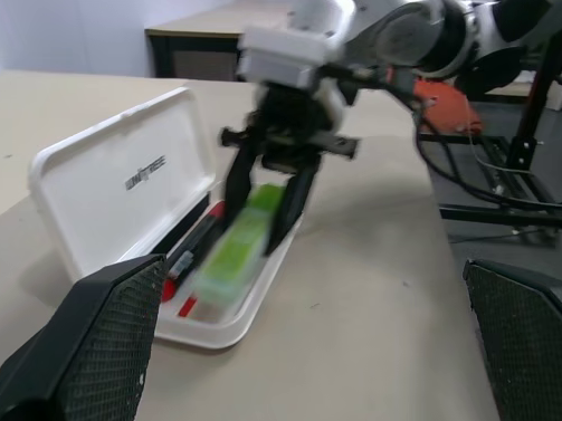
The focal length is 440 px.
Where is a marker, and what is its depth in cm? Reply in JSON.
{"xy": [199, 242], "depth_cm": 30.1}
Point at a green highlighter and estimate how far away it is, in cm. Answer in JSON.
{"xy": [224, 279], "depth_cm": 24.3}
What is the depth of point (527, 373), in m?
0.078
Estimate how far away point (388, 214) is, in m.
0.373
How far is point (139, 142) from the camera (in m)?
0.266
